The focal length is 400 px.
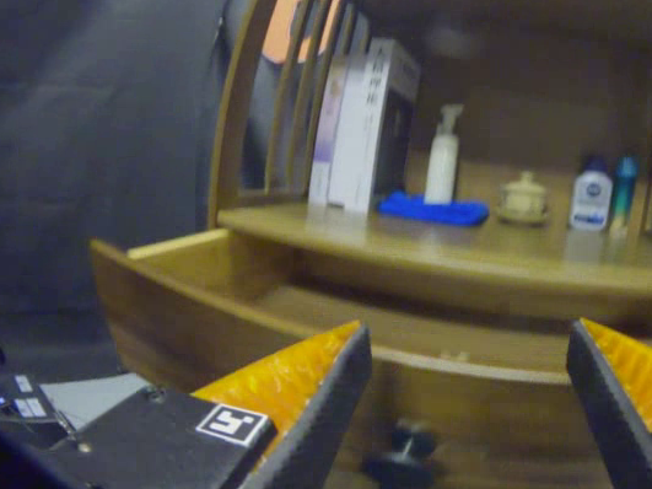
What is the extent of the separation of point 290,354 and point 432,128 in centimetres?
58.0

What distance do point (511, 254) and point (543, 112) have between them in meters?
0.35

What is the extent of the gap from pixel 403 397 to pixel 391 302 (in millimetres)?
295

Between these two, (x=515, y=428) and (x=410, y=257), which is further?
(x=410, y=257)

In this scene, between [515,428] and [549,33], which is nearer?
[515,428]

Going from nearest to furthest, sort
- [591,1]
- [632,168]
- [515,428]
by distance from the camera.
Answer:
1. [515,428]
2. [591,1]
3. [632,168]

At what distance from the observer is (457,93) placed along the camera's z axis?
23.08 inches

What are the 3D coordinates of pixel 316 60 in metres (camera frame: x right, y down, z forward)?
(-0.031, -0.285, 0.502)

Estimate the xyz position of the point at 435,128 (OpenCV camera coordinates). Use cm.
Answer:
(17.7, -22.2, 61.5)

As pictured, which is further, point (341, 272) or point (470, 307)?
point (341, 272)

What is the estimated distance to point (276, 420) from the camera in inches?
3.82

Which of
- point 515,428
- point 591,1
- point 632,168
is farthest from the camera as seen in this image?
point 632,168

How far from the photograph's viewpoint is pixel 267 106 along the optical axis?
1.14 metres

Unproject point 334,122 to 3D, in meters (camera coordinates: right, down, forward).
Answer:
(0.006, -0.194, 0.537)

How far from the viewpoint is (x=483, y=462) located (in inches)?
7.46

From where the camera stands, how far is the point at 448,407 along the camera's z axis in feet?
0.60

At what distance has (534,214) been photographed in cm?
51.1

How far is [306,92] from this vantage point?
0.51 m

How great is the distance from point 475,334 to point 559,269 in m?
0.14

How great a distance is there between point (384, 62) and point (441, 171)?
0.689ft

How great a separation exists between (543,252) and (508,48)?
0.42 meters

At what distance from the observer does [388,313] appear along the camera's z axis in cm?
45.5

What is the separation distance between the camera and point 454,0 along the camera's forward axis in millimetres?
448
